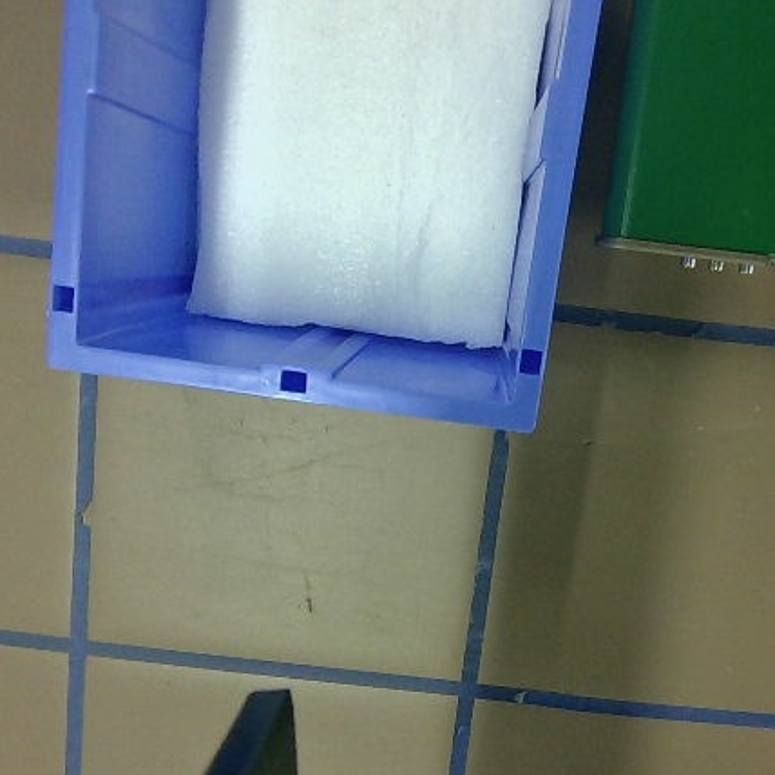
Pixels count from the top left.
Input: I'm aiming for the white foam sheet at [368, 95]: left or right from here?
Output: Left for the white foam sheet at [368, 95].
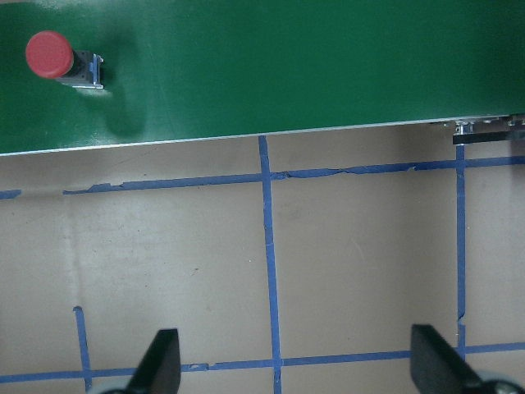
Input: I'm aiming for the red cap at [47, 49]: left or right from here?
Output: Left for the red cap at [47, 49].
